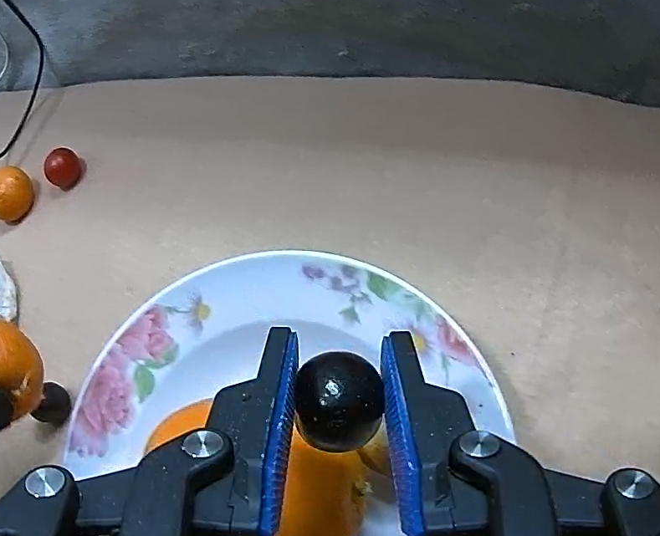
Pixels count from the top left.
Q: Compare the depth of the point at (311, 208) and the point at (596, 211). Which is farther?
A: point at (311, 208)
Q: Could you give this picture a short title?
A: Gripper at work over a plate
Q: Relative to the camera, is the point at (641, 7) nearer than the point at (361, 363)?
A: no
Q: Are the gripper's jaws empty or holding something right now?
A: Holding something
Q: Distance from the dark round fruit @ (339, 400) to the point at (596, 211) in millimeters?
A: 153
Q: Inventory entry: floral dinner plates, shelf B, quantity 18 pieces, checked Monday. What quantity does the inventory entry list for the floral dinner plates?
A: 18 pieces
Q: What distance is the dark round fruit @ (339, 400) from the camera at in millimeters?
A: 112
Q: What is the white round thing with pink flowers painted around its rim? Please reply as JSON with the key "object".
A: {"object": "plate"}
